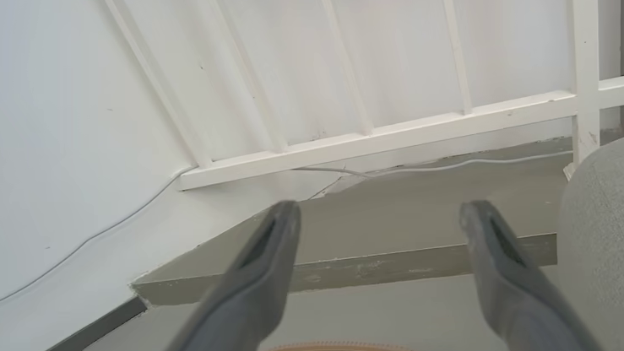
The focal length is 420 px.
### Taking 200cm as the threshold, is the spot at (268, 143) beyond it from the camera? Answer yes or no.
No.

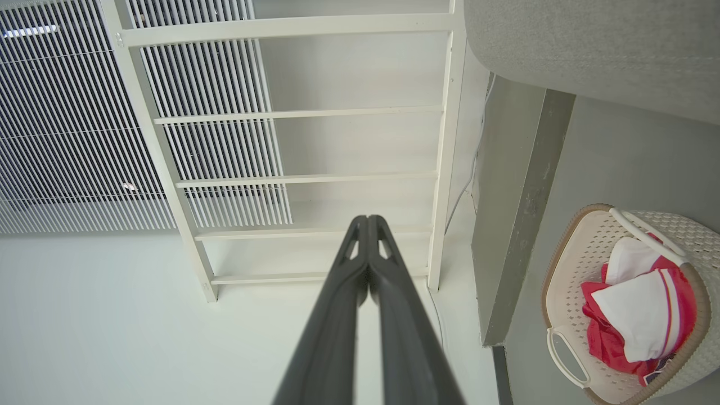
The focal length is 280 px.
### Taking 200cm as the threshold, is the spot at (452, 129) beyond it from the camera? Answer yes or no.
No.

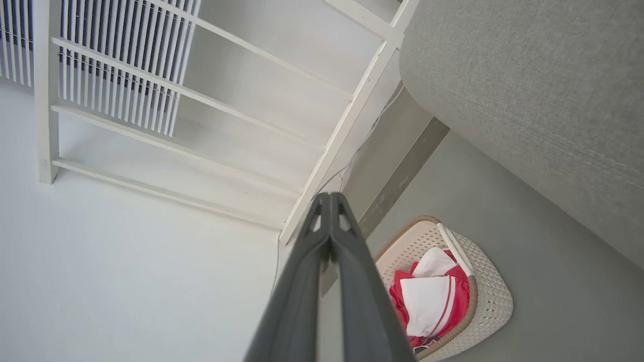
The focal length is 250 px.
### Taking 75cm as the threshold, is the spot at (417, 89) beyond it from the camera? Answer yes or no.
No.

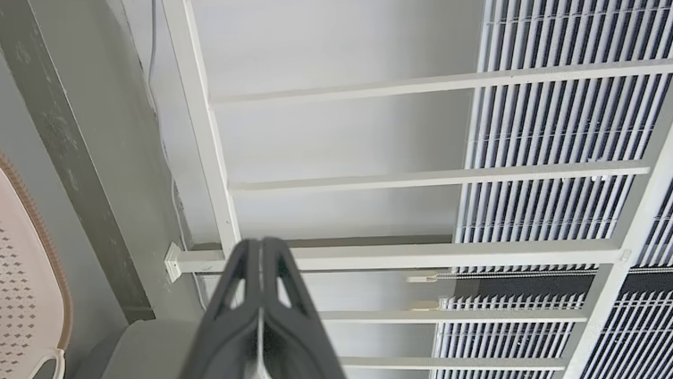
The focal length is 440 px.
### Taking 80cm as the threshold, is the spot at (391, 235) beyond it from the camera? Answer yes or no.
Yes.

